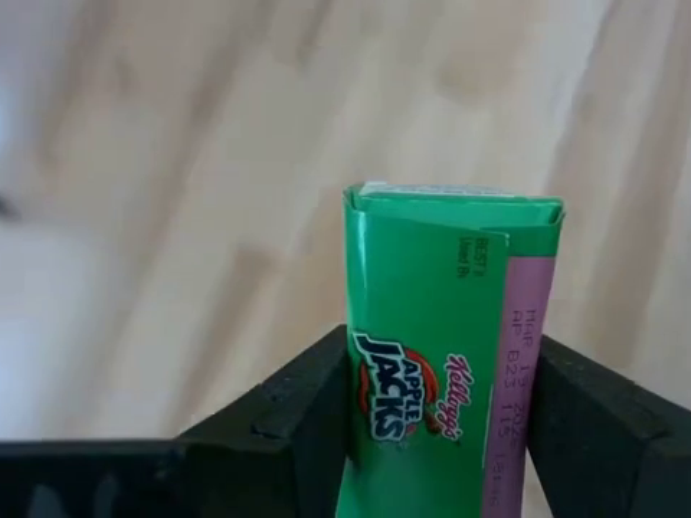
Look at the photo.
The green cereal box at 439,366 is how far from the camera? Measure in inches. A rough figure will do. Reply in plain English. That's 3 inches.
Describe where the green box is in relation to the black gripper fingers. The green box is between the two black gripper fingers.
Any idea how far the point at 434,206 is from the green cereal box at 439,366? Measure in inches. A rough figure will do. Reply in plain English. Straight line: 1 inch.
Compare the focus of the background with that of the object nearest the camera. The background is blurry, while the object nearest the camera is much sharper.
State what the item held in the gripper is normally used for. It is a box for holding breakfast cereal.
